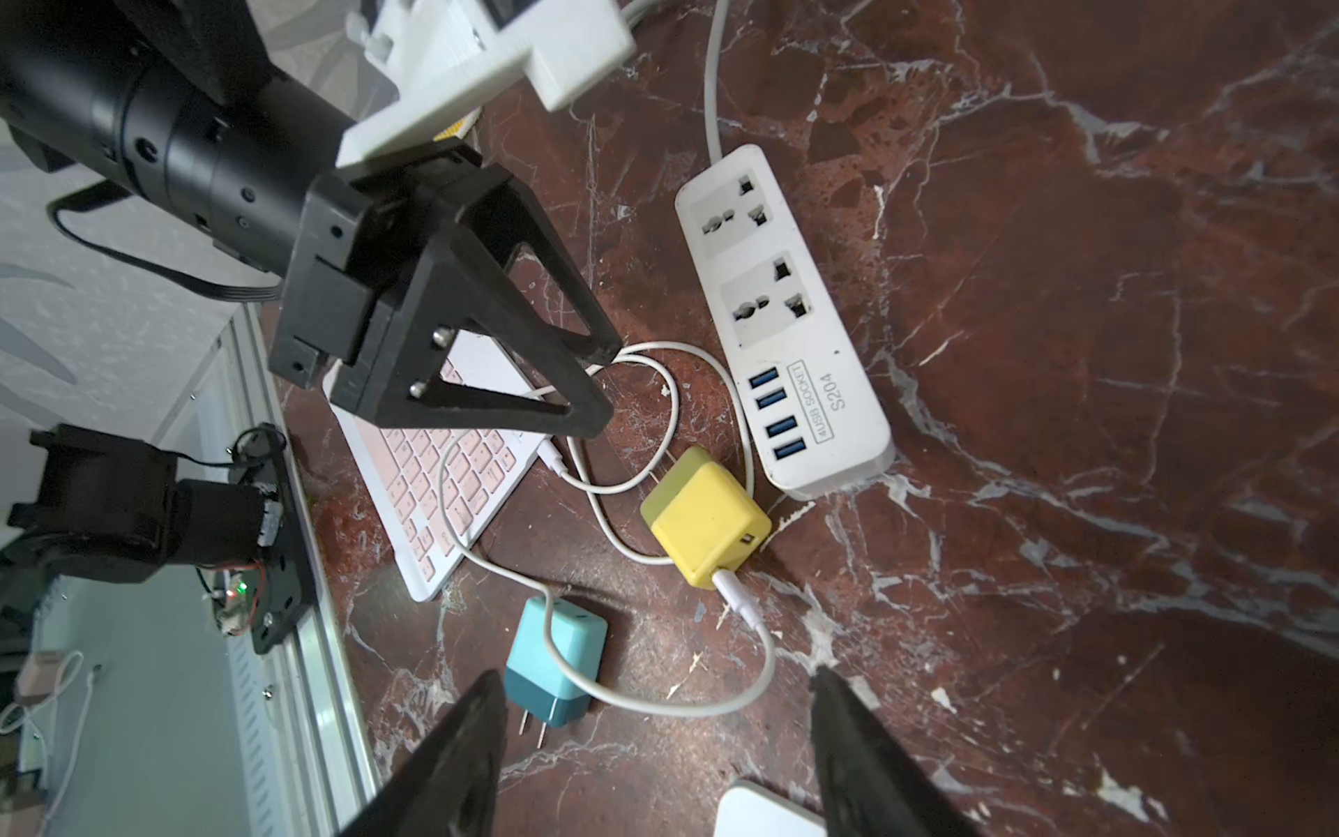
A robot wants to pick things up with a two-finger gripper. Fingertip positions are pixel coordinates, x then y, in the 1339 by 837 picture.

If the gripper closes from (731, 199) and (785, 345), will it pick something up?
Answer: No

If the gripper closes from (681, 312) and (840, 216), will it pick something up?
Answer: Yes

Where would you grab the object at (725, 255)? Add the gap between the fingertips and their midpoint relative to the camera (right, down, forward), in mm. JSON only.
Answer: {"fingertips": [[712, 356], [849, 285]], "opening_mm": 71, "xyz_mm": [60, -45, 228]}

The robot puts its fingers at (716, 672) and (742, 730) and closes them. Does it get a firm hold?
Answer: Yes

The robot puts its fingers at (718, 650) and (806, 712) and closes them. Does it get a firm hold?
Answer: Yes

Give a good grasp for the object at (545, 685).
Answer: [[637, 474], [731, 642]]

